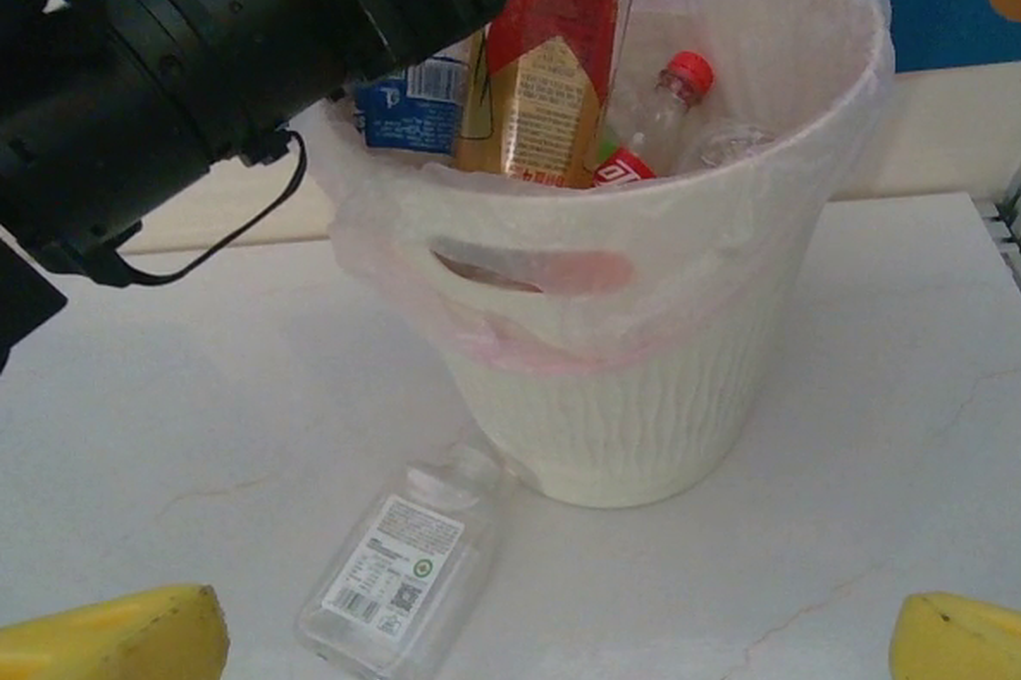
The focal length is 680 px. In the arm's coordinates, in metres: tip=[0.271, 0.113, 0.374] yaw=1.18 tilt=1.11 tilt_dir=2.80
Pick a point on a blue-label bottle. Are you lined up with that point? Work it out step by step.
Blue-label bottle: at (414, 105)
Going straight down, the gripper lands: below the image
Offset right in the image ≈ -0.077 m
Offset up in the image ≈ 0.273 m
Image right, in the arm's axes = (cos(yaw), sin(yaw)) = (cos(1.18), sin(1.18)) = (0.381, 0.925)
Image up, in the arm's axes = (-sin(yaw), cos(yaw)) = (-0.925, 0.381)
Move = offset right × image right + offset up × image up = -0.077 × (0.381, 0.925) + 0.273 × (-0.925, 0.381) = (-0.282, 0.033) m
Target = tip + move = (0.271, 0.113) + (-0.282, 0.033) = (-0.011, 0.146) m
Length of the move = √((-0.282)² + 0.033²) = 0.284 m
Lined up (within 0.02 m)? 0.284 ≥ 0.02, so no
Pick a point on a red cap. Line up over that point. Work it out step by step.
Red cap: at (691, 71)
Going straight down, the gripper lands: below the image
Offset right in the image ≈ 0.072 m
Offset up in the image ≈ 0.375 m
Image right, in the arm's axes = (cos(yaw), sin(yaw)) = (cos(1.18), sin(1.18)) = (0.381, 0.925)
Image up, in the arm's axes = (-sin(yaw), cos(yaw)) = (-0.925, 0.381)
Move = offset right × image right + offset up × image up = 0.072 × (0.381, 0.925) + 0.375 × (-0.925, 0.381) = (-0.319, 0.209) m
Target = tip + move = (0.271, 0.113) + (-0.319, 0.209) = (-0.048, 0.322) m
Length of the move = √((-0.319)² + 0.209²) = 0.381 m
Lined up before the move (within 0.02 m)? 0.381 ≥ 0.02, so no
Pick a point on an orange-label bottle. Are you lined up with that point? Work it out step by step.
Orange-label bottle: at (551, 88)
Going straight down, the gripper lands: below the image
Offset right in the image ≈ -0.010 m
Offset up in the image ≈ 0.275 m
Image right, in the arm's axes = (cos(yaw), sin(yaw)) = (cos(1.18), sin(1.18)) = (0.381, 0.925)
Image up, in the arm's axes = (-sin(yaw), cos(yaw)) = (-0.925, 0.381)
Move = offset right × image right + offset up × image up = -0.010 × (0.381, 0.925) + 0.275 × (-0.925, 0.381) = (-0.258, 0.096) m
Target = tip + move = (0.271, 0.113) + (-0.258, 0.096) = (0.013, 0.209) m
Length of the move = √((-0.258)² + 0.096²) = 0.275 m
Lined up (within 0.02 m)? 0.275 ≥ 0.02, so no
